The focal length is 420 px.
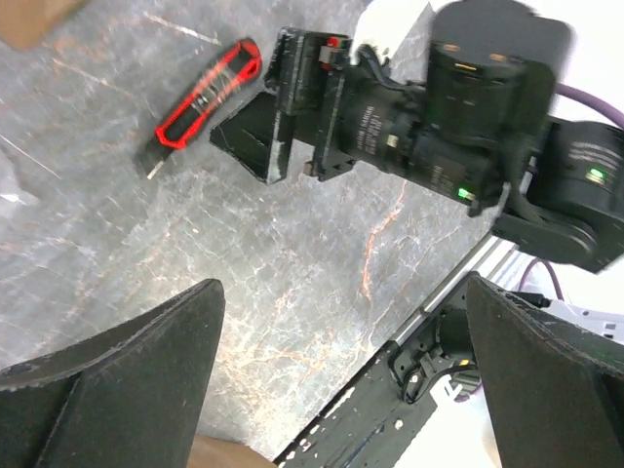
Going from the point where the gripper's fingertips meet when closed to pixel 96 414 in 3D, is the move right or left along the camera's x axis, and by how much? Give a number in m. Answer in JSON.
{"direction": "left", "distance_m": 0.049}

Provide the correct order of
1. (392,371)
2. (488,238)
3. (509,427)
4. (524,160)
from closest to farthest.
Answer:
(509,427) < (524,160) < (392,371) < (488,238)

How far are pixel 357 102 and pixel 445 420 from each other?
1.432ft

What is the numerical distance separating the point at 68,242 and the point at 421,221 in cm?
38.8

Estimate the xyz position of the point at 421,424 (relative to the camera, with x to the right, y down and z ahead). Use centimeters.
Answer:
(13.5, 23.4, 50.5)

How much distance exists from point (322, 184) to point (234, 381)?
21.9 cm

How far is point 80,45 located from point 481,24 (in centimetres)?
31.8

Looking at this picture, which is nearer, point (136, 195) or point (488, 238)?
point (136, 195)

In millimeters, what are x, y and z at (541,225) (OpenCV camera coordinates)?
(127, -5, 223)

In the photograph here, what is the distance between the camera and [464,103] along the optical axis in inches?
8.17

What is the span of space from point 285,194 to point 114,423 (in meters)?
0.366

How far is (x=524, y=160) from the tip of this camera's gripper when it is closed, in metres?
0.137

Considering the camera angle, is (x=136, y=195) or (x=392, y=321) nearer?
(x=136, y=195)

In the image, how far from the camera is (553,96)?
0.614 ft

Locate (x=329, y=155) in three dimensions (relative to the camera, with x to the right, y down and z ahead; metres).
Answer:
(0.012, -0.054, 0.293)

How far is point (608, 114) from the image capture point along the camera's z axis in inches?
8.89

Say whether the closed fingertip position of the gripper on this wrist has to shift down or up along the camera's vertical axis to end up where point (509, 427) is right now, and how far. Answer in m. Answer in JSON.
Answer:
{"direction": "down", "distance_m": 0.032}

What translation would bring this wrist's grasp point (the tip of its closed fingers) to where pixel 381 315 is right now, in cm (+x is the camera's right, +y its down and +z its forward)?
(7.2, 7.7, 34.4)

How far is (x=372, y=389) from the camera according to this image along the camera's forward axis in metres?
0.474

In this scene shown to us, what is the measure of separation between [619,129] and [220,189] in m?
0.319

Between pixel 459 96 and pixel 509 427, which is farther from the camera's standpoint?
pixel 459 96

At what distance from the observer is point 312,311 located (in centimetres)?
44.5

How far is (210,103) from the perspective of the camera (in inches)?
15.35

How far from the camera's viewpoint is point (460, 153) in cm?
24.6

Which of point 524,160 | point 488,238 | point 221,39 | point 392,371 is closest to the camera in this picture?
point 524,160

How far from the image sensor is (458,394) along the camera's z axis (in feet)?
1.793

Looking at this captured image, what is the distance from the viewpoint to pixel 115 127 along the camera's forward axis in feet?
1.196
